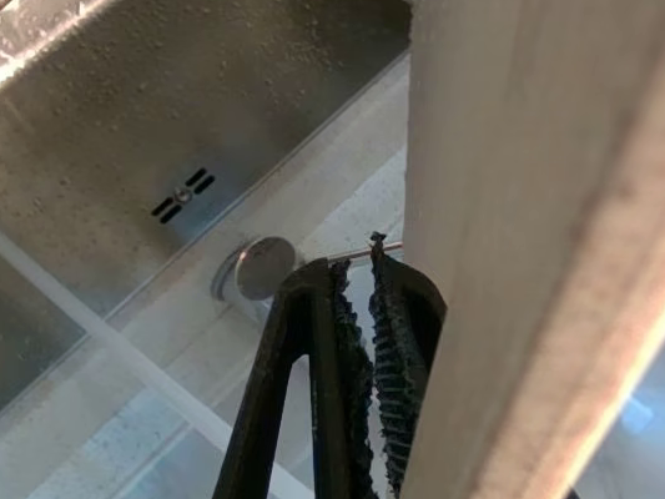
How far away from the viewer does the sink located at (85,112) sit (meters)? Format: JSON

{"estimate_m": 0.580}

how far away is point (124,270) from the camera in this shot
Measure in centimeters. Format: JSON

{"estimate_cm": 53.4}

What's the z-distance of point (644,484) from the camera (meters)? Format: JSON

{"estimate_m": 0.560}

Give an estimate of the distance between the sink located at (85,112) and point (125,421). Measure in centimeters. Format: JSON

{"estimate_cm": 22.3}

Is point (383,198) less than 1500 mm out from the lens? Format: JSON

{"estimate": true}

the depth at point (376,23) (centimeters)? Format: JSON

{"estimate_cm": 62.6}

